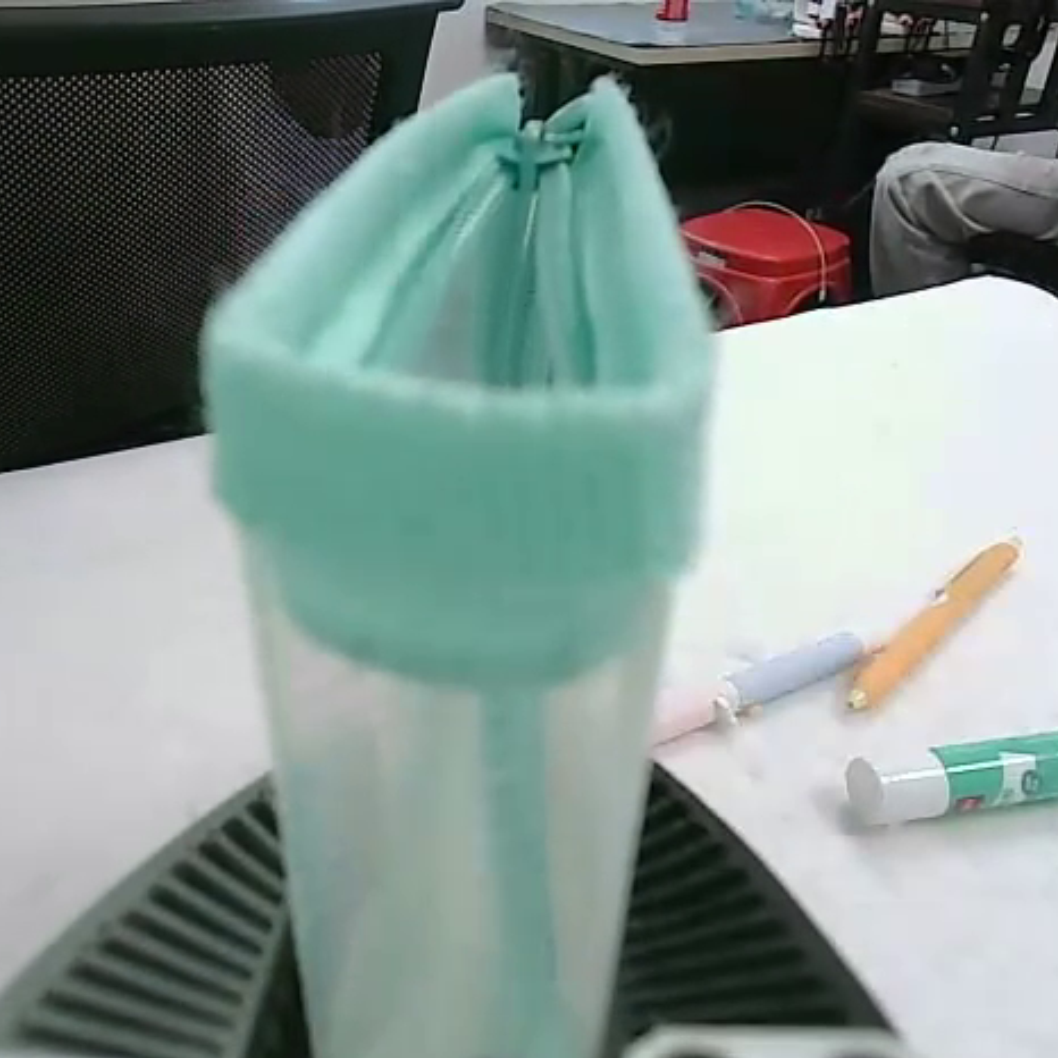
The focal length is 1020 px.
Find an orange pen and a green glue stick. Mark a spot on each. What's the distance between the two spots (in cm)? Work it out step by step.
Orange pen: at (936, 625), depth: about 37.8 cm
Green glue stick: at (981, 779), depth: about 30.4 cm
Difference across the image: about 4.6 cm
Depth difference = 37.8 - 30.4 = 7.4 cm
Distance = sqrt(difference across the image^2 + depth difference^2) = sqrt(4.6^2 + 7.4^2) = 8.7 cm
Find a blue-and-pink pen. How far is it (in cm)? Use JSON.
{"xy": [766, 684], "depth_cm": 34.9}
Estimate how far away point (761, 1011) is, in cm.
11.0
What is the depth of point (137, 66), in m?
0.521
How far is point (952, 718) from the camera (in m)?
0.343
